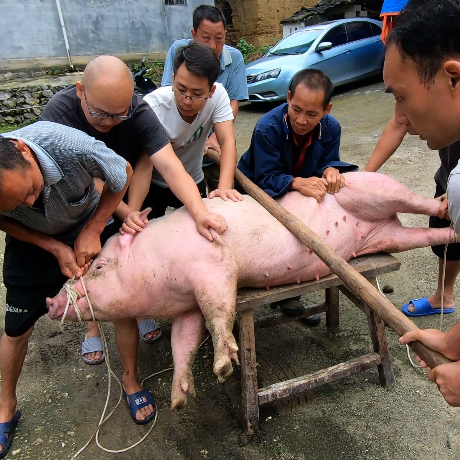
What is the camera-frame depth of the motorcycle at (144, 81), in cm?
360.5
